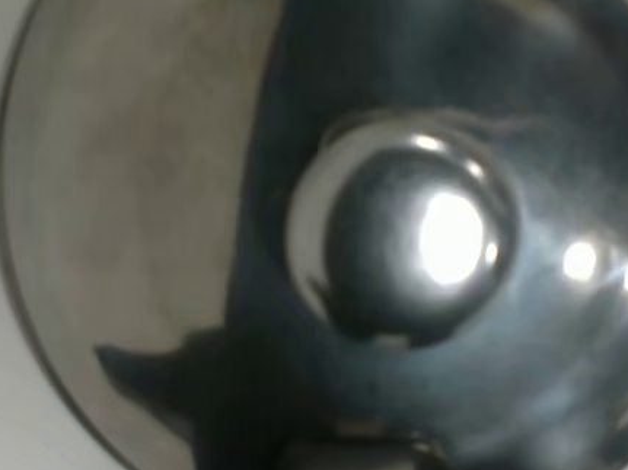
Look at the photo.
Relative to the camera, point (44,469) sits at a depth of 28.6 centimetres.
From the lens, point (44,450) is about 28.5 centimetres away.
Point (16,335) and point (44,450) sit about 3.8 centimetres from each other.
The vector from point (44,469) to point (45,402) has a length of 2.2 centimetres.
In camera coordinates, point (45,402) has a depth of 28.4 centimetres.
Point (16,335) lies at roughly 28.5 centimetres from the camera.
